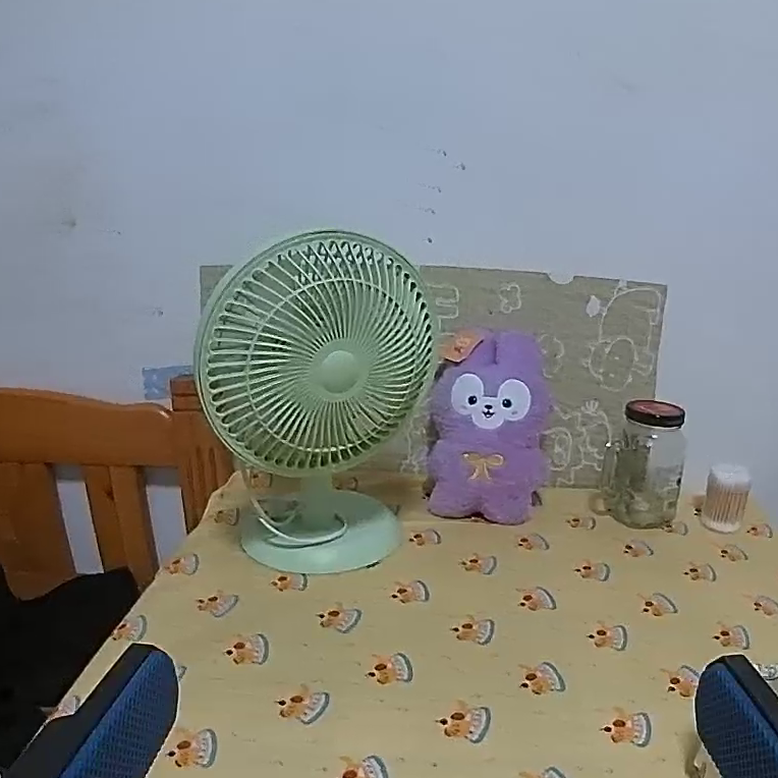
> Quick one: tapping the green fan to move it nearer the purple plush toy. left or right side, as seen in the image?
(1) left
(2) right
(1)
> Is the claim 'the green fan is nearer the camera than the purple plush toy' true?
(1) yes
(2) no
(1)
> If a scanner moves across this frame right to left, which of the green fan or the purple plush toy gets scanned earlier?
(1) the purple plush toy
(2) the green fan
(1)
